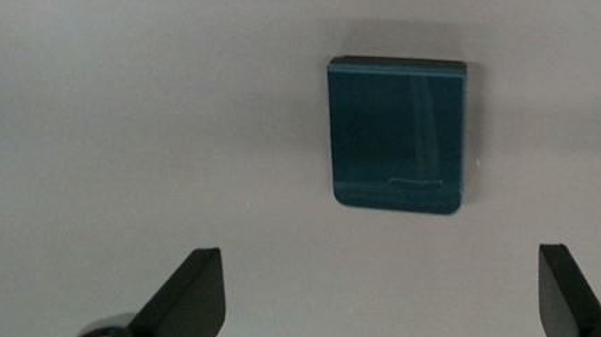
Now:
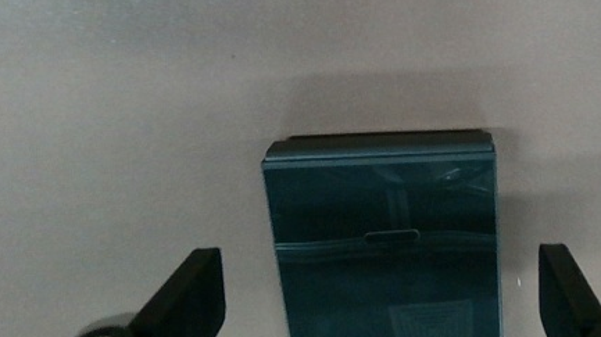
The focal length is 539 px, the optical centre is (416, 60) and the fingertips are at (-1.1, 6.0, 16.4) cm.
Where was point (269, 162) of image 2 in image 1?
[332, 68]
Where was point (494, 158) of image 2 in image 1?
[465, 79]
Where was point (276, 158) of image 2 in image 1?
[337, 66]
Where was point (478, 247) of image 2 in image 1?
[451, 132]
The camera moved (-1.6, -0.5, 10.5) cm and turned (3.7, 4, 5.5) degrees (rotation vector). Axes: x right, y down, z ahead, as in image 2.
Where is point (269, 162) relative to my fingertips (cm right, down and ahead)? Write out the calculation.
Match in image 1: (332, 68)
Lens distortion: small
Corrected for the turn = (332, 68) rotated by (-3.7, -4, -5.5) degrees = (296, 113)
Disparity in y = 113 - 162 = -49 px
Pixels from centre = 113 - 60 = 53 px
Depth = (focal length × move down - pixels from centre × move ahead) / disparity = (539 × (-0.5) - 53 × 10.5) / (-49) = (-269.5 - 556.5) / (-49) = -826 / (-49) = 16.9 cm
Right of the camera = (x - centre x) × depth / focal length = (269 - 416) × 16.9 / 539 = -4.6 cm
Down from the camera = (y - centre y) × depth / focal length = (162 - 60) × 16.9 / 539 = 3.2 cm
Offset = (right, down, depth) - fingertips = (-4.6, 3.2, 16.9) - (-1.1, 6.0, 16.4) = (-3.5, -2.8, 0.5) cm
Would the fingertips close on that exact spot? no
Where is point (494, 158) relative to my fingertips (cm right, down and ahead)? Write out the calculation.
Match in image 1: (465, 79)
Lens distortion: small
Corrected for the turn = (465, 79) rotated by (-3.7, -4, -5.5) degrees = (431, 111)
Disparity in x = 431 - 494 = -63 px
Pixels from centre = 431 - 416 = 15 px
Depth = (focal length × move right - pixels from centre × move ahead) / disparity = (539 × (-1.6) - 15 × 10.5) / (-63) = (-862.4 - 157.5) / (-63) = -1019.9 / (-63) = 16.2 cm
Right of the camera = (x - centre x) × depth / focal length = (494 - 416) × 16.2 / 539 = 2.3 cm
Down from the camera = (y - centre y) × depth / focal length = (158 - 60) × 16.2 / 539 = 2.9 cm
Offset = (right, down, depth) - fingertips = (2.3, 2.9, 16.2) - (-1.1, 6.0, 16.4) = (3.4, -3.1, -0.2) cm
Would the fingertips close on that exact spot? no
